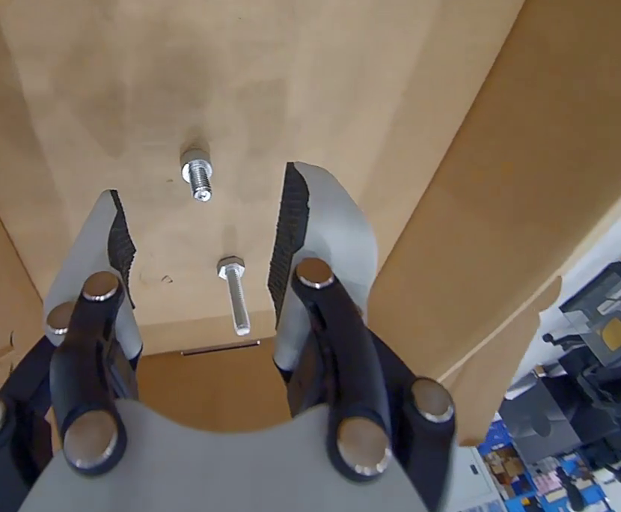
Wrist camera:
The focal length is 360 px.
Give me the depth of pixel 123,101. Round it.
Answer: 11 centimetres
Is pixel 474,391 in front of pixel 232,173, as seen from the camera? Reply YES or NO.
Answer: NO
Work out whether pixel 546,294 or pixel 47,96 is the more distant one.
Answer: pixel 546,294
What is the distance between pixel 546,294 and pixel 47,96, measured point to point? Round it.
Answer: 44 centimetres
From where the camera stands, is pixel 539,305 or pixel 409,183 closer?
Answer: pixel 409,183
